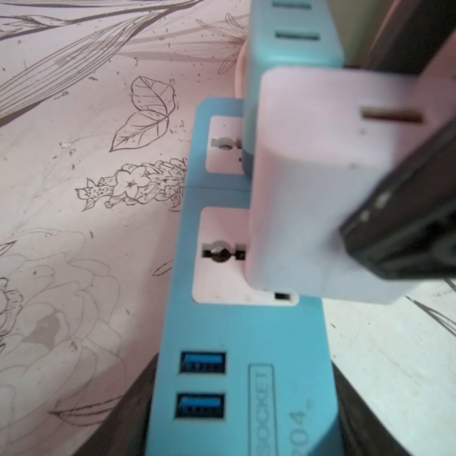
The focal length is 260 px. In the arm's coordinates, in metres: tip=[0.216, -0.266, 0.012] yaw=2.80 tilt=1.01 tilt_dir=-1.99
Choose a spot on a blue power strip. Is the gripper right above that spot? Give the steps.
Blue power strip: pixel (245, 336)
Where the gripper would land: (243, 367)
Gap right in the image ≈ -0.003 m
Gap up in the image ≈ 0.005 m
Image right, in the arm's axes = (cos(yaw), sin(yaw)) = (cos(2.80), sin(2.80)) = (-0.942, 0.335)
Image up, in the arm's axes = (-sin(yaw), cos(yaw)) = (-0.335, -0.942)
Move = gap right * image right + gap up * image up = -0.003 * (-0.942, 0.335) + 0.005 * (-0.335, -0.942) = (0.001, -0.006) m
New position = tip + move = (0.216, -0.266) + (0.001, -0.006) = (0.217, -0.272) m
Length of the move = sqrt(0.001^2 + (-0.006)^2) = 0.006 m
Lined up (within 0.02 m)? 0.006 < 0.02, so yes
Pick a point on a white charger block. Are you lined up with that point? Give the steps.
White charger block: pixel (304, 177)
Where the gripper would land: (243, 367)
Gap right in the image ≈ 0.004 m
Gap up in the image ≈ 0.026 m
Image right, in the arm's axes = (cos(yaw), sin(yaw)) = (cos(2.80), sin(2.80)) = (-0.942, 0.335)
Image up, in the arm's axes = (-sin(yaw), cos(yaw)) = (-0.335, -0.942)
Move = gap right * image right + gap up * image up = 0.004 * (-0.942, 0.335) + 0.026 * (-0.335, -0.942) = (-0.012, -0.023) m
New position = tip + move = (0.216, -0.266) + (-0.012, -0.023) = (0.204, -0.289) m
Length of the move = sqrt((-0.012)^2 + (-0.023)^2) = 0.026 m
Lined up (within 0.02 m)? 0.026 >= 0.02, so no
